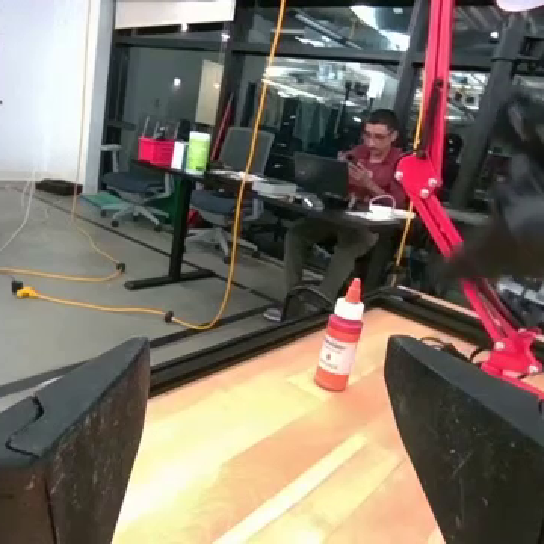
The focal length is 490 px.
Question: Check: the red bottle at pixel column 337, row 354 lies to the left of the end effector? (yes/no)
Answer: No.

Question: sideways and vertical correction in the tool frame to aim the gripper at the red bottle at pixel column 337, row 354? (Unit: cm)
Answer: 10.3 centimeters right, 19.2 centimeters down.

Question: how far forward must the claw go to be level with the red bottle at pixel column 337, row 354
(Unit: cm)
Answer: Around 35.1 centimeters.

